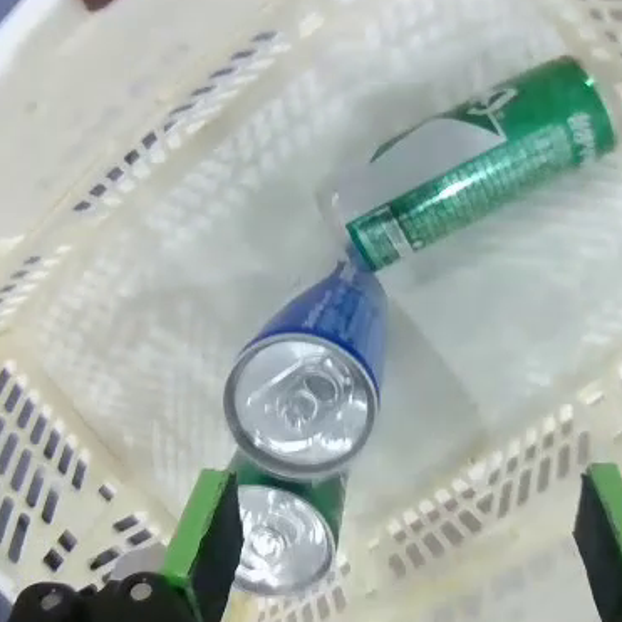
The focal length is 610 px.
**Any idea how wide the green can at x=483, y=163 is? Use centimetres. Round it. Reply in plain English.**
About 5 cm.

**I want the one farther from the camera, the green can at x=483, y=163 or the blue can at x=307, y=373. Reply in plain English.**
The green can, it's more distant.

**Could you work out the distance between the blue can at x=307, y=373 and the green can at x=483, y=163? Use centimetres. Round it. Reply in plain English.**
12 cm

